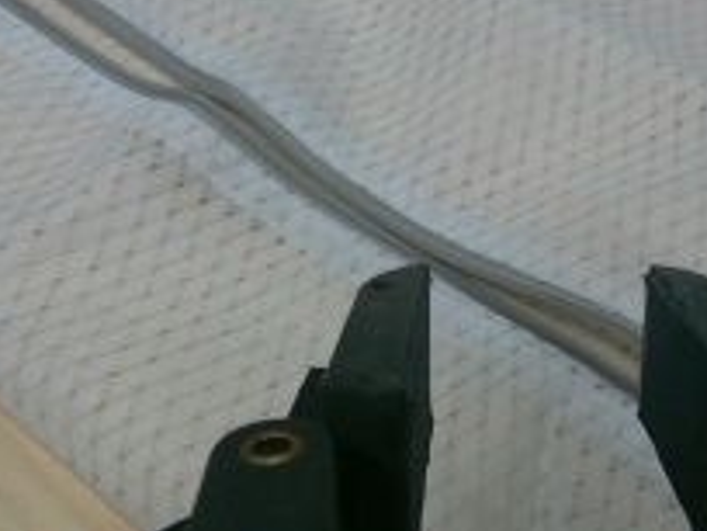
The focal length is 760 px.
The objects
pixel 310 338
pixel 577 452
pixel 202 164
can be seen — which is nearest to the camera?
pixel 577 452

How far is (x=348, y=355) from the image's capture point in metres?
0.080

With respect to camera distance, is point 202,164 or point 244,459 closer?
point 244,459

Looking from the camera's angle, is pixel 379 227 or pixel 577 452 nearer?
pixel 577 452

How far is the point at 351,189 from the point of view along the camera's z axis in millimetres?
186

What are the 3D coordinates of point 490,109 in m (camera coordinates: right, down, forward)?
(0.036, -0.041, 0.196)

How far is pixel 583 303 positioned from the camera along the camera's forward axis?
160 millimetres

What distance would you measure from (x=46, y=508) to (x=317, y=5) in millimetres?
148

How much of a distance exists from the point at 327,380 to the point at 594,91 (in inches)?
5.79

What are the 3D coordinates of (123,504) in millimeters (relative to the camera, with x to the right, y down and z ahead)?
(-43, 46, 151)

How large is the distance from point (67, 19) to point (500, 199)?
0.447ft

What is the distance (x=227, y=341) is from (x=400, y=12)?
0.363 feet

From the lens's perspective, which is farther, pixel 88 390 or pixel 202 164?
pixel 202 164

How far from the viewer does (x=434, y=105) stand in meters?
0.198

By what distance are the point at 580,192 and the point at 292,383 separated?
82 mm

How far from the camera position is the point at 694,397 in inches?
3.08

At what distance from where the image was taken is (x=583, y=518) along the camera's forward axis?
0.453ft

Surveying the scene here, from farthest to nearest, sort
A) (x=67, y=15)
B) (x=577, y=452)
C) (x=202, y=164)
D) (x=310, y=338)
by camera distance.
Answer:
(x=67, y=15) > (x=202, y=164) > (x=310, y=338) > (x=577, y=452)

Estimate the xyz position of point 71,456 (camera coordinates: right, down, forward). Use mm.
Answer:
(-55, 38, 158)

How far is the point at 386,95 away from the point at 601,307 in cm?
8.2

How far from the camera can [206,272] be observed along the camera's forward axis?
0.177m

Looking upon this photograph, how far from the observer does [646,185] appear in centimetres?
17.7

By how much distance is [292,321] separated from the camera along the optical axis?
0.554 ft
